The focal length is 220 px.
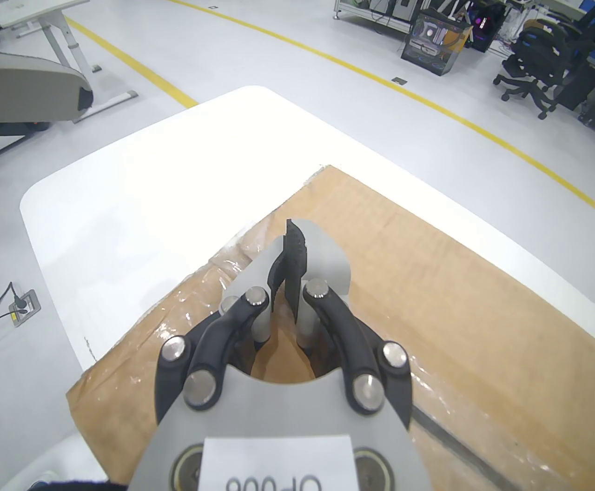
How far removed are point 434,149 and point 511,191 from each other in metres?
0.53

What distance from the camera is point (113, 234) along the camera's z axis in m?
0.35

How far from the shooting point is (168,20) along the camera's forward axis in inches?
95.37

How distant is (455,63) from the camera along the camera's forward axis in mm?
2179

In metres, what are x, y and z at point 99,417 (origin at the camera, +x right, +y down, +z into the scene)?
(-0.096, 0.092, 0.106)

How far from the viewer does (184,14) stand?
100.75 inches

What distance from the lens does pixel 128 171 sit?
415 mm

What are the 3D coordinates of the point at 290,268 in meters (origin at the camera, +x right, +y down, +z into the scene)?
(0.001, 0.015, 0.109)

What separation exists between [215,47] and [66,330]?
268.2 cm

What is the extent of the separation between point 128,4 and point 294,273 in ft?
15.85

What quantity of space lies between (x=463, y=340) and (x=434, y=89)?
98.27 inches

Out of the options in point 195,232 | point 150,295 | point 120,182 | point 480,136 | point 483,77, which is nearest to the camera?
point 150,295

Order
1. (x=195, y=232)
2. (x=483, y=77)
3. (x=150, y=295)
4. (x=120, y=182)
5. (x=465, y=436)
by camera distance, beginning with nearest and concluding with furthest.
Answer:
(x=465, y=436) < (x=150, y=295) < (x=195, y=232) < (x=120, y=182) < (x=483, y=77)

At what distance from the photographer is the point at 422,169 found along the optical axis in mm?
1320

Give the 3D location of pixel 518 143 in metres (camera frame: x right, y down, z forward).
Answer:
(1.761, -0.714, 1.521)

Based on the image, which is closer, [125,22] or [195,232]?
[195,232]

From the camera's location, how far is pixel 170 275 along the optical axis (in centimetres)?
31.7

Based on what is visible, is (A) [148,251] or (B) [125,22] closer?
(A) [148,251]

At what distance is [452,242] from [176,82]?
7.241 feet

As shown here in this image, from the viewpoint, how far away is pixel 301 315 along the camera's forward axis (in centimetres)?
8.8

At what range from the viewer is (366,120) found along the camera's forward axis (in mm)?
1549

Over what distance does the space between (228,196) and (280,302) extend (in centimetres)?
29.8

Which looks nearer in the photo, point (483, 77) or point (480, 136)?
point (480, 136)
